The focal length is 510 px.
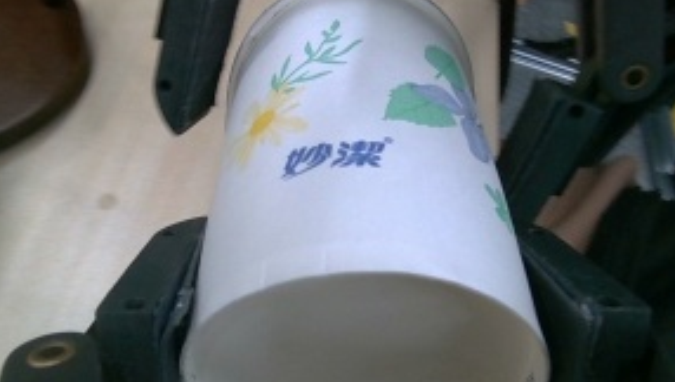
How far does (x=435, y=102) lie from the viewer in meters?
0.080

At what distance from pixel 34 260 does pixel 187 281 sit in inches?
4.42

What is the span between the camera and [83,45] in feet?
0.635

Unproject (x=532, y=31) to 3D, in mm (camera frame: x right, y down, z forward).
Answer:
(517, -424, 1437)

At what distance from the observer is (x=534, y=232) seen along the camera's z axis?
0.089m

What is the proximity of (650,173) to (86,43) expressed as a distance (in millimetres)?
1434

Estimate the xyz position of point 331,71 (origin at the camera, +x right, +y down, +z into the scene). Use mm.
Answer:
(-1, -19, 83)

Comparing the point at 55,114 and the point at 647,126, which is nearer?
the point at 55,114

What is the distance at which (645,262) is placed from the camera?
0.287 meters

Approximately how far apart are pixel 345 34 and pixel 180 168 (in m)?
0.118

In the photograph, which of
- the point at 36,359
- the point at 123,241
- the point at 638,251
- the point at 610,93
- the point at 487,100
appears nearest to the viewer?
the point at 36,359

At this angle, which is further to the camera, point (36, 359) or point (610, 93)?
point (610, 93)

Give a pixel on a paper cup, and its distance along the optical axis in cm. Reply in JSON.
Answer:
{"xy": [367, 248], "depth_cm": 6.0}

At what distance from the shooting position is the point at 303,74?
0.277 ft

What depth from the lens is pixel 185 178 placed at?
0.618 ft

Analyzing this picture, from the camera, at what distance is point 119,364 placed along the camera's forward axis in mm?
64

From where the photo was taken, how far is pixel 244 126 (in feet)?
0.282

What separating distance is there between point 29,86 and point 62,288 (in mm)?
75
